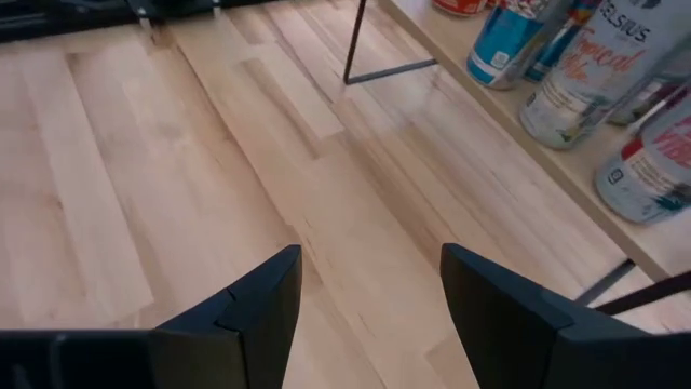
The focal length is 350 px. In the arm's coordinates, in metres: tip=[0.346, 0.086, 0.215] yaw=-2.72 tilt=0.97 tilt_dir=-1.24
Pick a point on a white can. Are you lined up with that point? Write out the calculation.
White can: at (644, 176)
Going straight down, the gripper lands at: (316, 371)
Offset right in the picture ≈ 0.202 m
Offset up in the picture ≈ 0.098 m
Picture right, in the arm's axes = (cos(yaw), sin(yaw)) = (cos(-2.72), sin(-2.72)) = (-0.912, -0.409)
Picture up, in the arm's axes = (-sin(yaw), cos(yaw)) = (0.409, -0.912)
Move = offset right * picture right + offset up * picture up = 0.202 * (-0.912, -0.409) + 0.098 * (0.409, -0.912) = (-0.144, -0.172) m
New position = tip + move = (0.346, 0.086) + (-0.144, -0.172) = (0.202, -0.086) m
Distance to move = sqrt((-0.144)^2 + (-0.172)^2) = 0.224 m
Lined up (within 0.02 m)? 0.224 >= 0.02, so no
